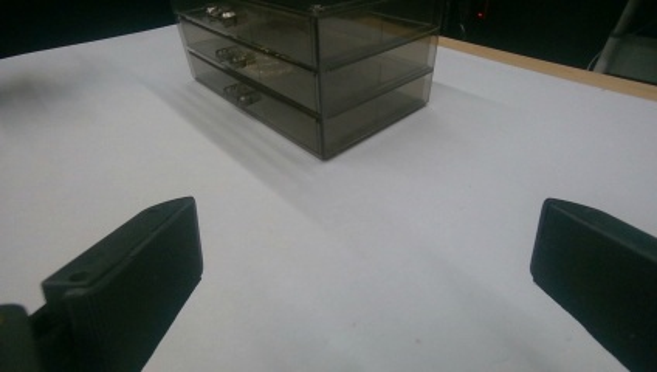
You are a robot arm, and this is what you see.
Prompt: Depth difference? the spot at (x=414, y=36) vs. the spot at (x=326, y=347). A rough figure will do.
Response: Depth difference is 0.11 meters.

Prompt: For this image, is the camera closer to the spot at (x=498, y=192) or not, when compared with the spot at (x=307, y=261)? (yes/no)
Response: no

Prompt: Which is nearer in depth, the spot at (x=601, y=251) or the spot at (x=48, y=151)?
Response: the spot at (x=601, y=251)

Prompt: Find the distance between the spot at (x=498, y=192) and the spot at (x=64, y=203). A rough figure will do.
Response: ~0.30 meters

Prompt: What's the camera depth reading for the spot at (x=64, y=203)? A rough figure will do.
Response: Looks like 0.23 meters.

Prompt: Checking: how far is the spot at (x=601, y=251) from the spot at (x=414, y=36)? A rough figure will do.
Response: My estimate is 0.23 meters.

